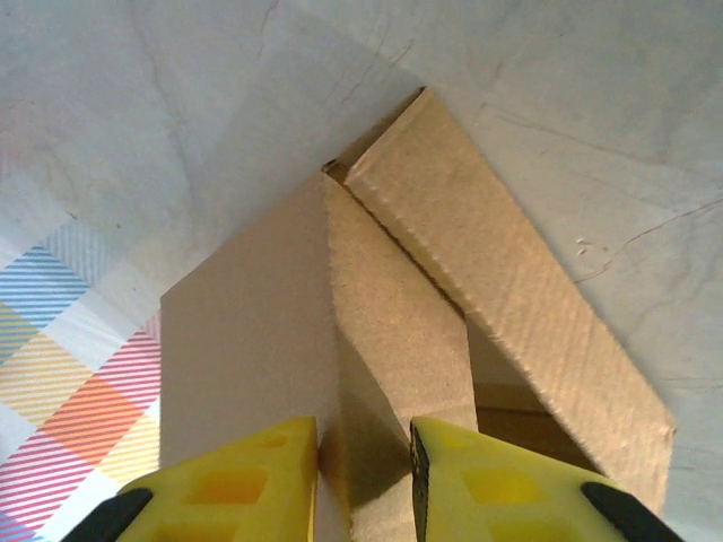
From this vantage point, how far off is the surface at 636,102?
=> about 9.2 centimeters
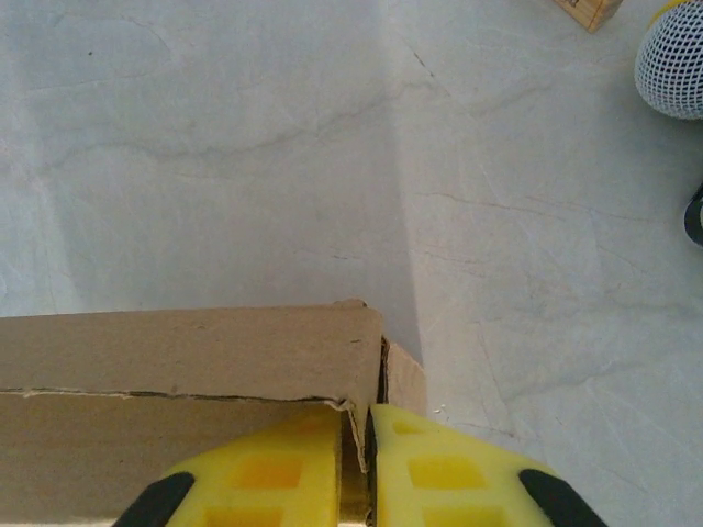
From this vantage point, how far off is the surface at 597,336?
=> about 20.5 centimeters
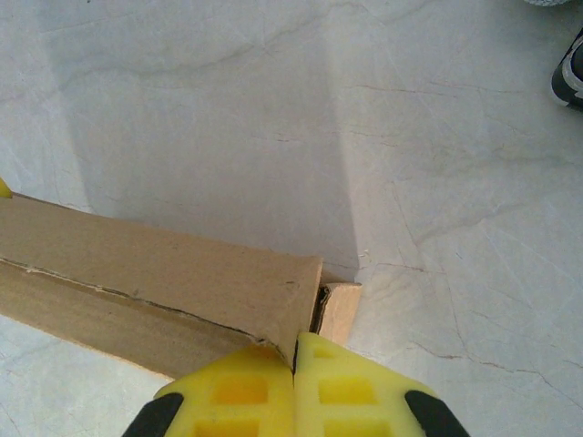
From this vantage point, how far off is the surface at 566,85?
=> about 18.0 centimeters
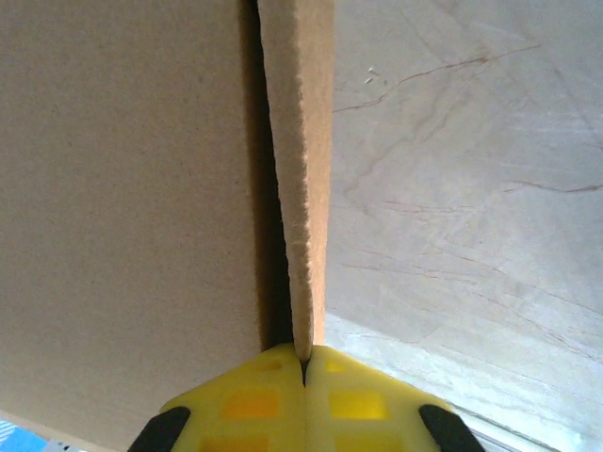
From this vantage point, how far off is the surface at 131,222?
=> about 9.4 centimeters
